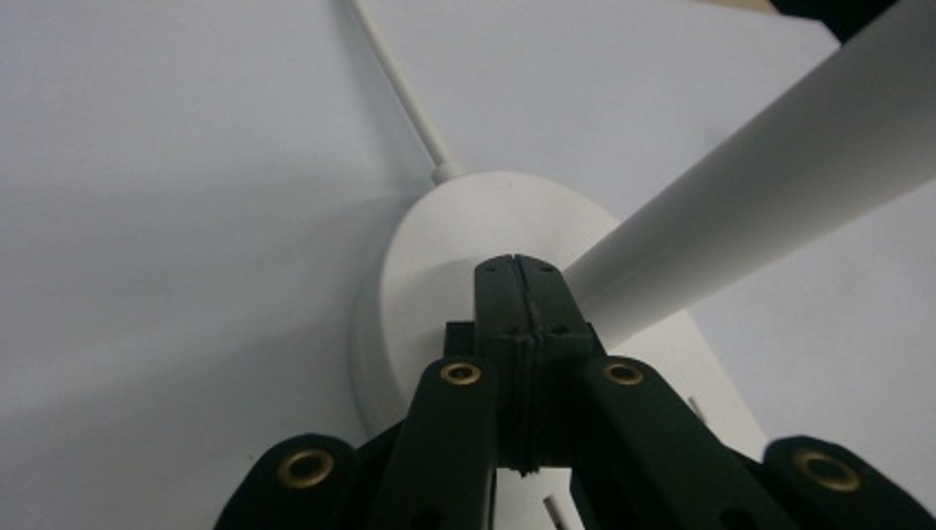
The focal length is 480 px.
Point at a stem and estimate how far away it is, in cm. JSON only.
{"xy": [775, 186], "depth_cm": 7.2}
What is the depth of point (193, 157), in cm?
13.8
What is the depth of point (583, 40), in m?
0.277
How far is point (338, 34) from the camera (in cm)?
19.0
